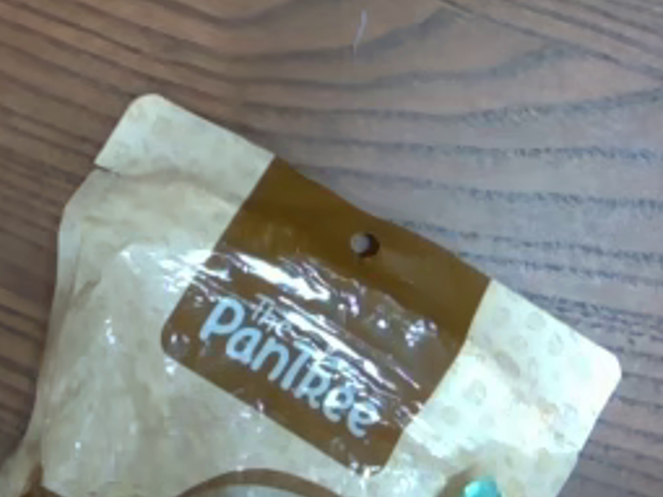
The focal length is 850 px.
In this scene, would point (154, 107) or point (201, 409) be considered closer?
point (201, 409)

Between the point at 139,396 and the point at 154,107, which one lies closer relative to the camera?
the point at 139,396

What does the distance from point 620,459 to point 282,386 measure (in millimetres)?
97

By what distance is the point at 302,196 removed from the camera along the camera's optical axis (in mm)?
239

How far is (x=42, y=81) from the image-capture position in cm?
24.5

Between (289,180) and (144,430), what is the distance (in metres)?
0.080

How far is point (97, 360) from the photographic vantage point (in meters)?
0.212

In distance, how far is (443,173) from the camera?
0.820 ft

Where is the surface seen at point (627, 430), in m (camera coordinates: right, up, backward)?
(0.080, -0.050, -0.252)

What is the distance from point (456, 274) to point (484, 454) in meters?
0.048

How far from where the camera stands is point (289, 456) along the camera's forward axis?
0.739 feet

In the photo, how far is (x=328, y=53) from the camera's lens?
24.9 centimetres

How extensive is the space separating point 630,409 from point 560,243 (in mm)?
49

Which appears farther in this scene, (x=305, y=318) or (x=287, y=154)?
(x=287, y=154)

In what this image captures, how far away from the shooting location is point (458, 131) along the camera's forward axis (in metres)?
0.250

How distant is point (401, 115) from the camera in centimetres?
25.0

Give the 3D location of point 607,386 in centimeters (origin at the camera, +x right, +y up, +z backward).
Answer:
(7.4, -3.8, -25.0)
